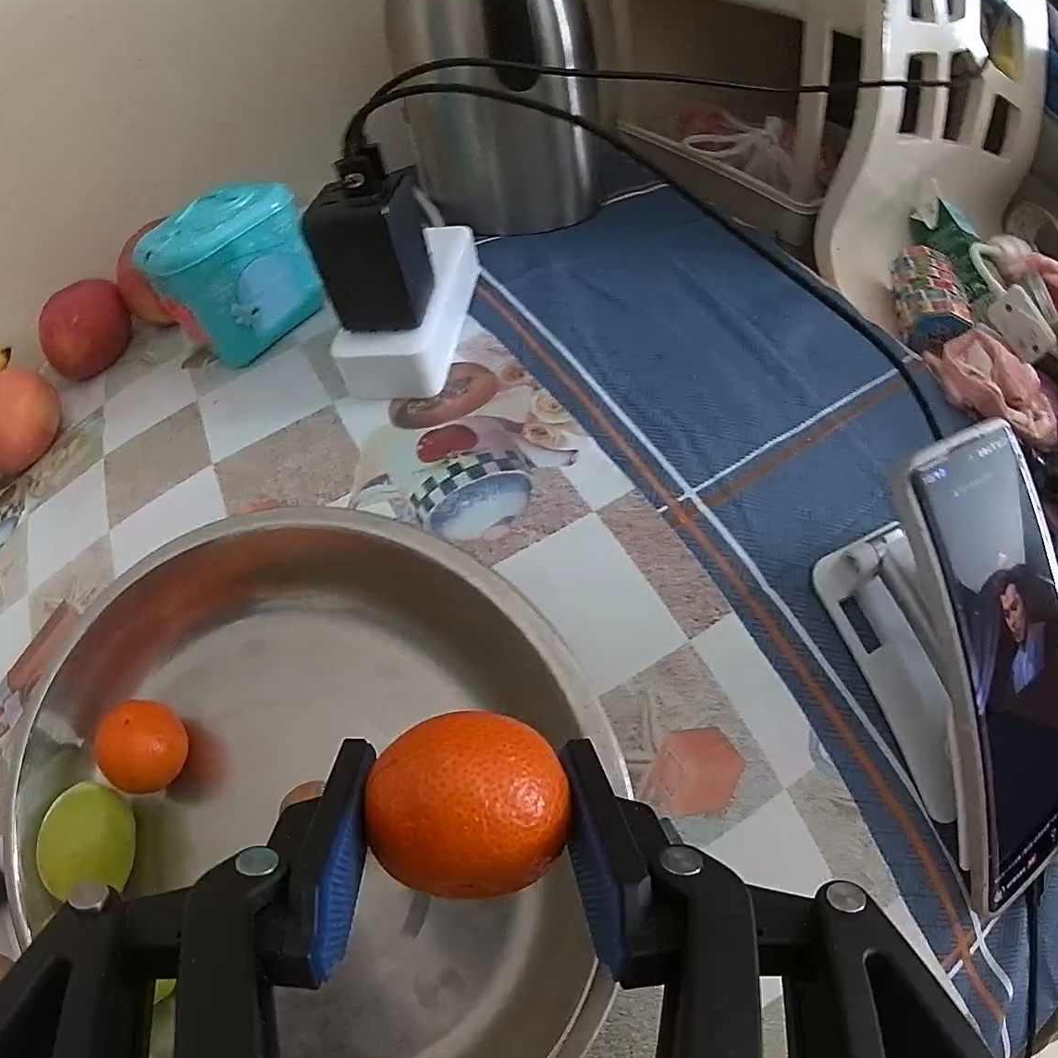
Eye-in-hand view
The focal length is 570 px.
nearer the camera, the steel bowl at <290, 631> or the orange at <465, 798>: the orange
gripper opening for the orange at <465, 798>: 3.6 cm
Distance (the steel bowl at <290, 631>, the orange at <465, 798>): 13.8 cm
